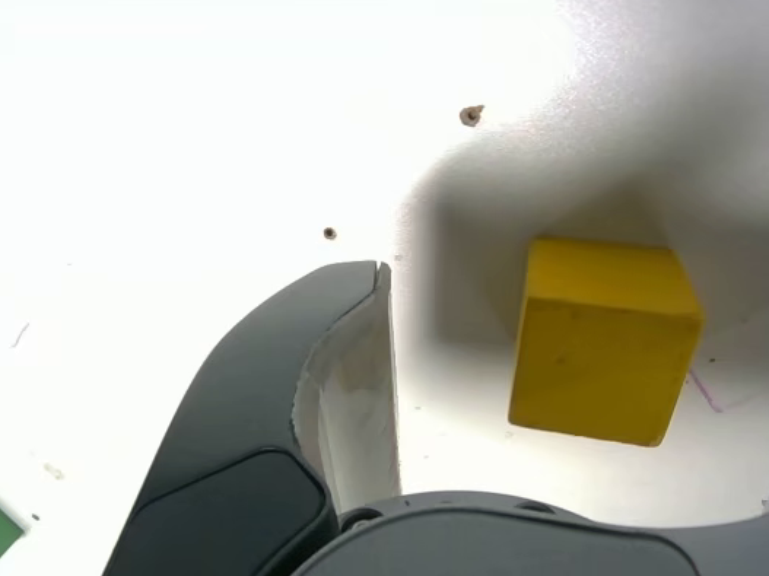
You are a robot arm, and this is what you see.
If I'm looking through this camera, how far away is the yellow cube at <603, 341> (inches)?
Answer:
5.5 in
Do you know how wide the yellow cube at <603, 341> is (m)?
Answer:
0.041 m
